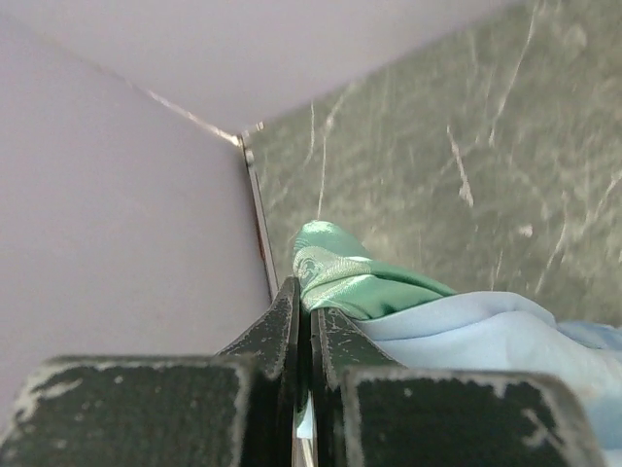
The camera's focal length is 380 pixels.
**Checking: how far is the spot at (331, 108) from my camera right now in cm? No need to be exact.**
Approximately 55 centimeters.

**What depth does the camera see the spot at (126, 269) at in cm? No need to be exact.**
Approximately 37 centimeters.

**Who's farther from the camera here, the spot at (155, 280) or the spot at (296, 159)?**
The spot at (296, 159).

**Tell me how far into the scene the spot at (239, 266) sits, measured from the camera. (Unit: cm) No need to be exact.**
Approximately 53 centimeters.

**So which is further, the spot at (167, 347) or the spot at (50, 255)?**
The spot at (167, 347).

